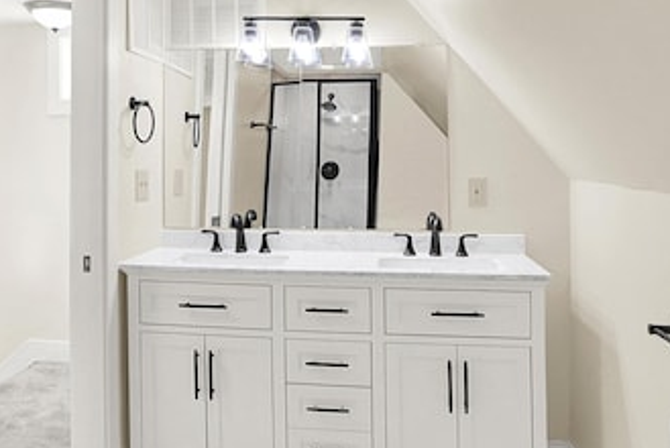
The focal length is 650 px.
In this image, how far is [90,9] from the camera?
7.61ft

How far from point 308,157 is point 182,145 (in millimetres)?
607

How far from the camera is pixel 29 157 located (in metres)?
3.92

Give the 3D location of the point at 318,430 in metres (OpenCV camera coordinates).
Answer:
(-0.07, 0.74, 2.48)

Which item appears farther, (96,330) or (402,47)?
(402,47)

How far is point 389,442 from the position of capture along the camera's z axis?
2.46 m

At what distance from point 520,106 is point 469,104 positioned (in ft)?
1.43

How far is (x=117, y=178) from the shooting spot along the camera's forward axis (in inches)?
97.0

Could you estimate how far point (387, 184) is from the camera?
9.59ft

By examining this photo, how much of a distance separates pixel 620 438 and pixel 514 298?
0.53 meters

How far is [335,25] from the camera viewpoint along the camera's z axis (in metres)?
2.95

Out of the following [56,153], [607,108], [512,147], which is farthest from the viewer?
[56,153]

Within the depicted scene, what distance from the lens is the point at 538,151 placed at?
282 cm

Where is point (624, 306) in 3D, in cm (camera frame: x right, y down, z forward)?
(93, 25, 222)

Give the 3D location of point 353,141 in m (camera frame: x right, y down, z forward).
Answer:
(0.08, -0.38, 2.94)

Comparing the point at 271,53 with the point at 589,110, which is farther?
the point at 271,53

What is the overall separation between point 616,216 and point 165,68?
6.49 feet

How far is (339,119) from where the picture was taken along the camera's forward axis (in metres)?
2.95

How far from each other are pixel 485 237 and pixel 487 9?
129 centimetres

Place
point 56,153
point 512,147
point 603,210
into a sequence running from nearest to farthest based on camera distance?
point 603,210 → point 512,147 → point 56,153

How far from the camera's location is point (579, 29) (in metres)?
1.31

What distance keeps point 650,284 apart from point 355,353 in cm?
101
